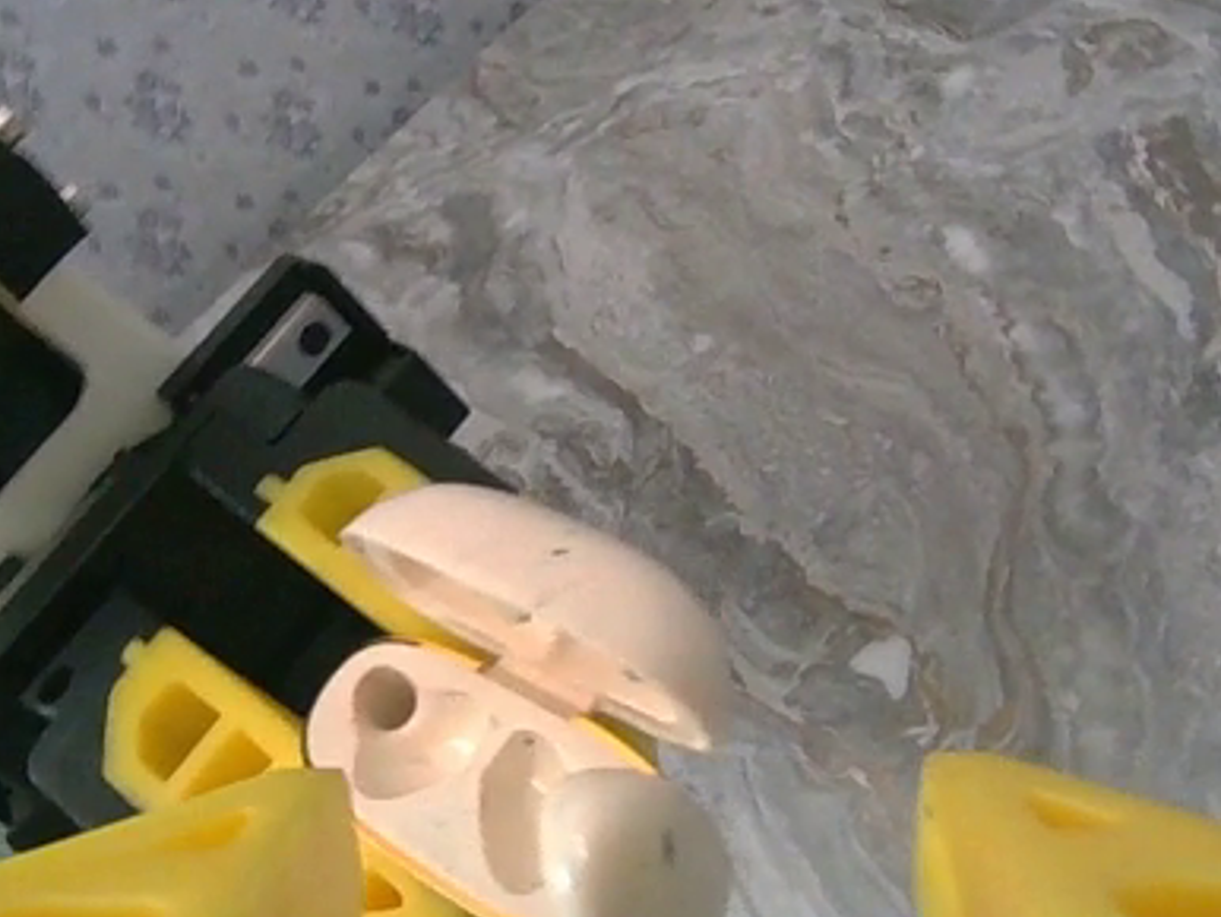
The length of the lid @ <580, 618> is about 4.7 centimetres.
Along the camera's viewing axis, the lid @ <580, 618> is 12.7 centimetres out.
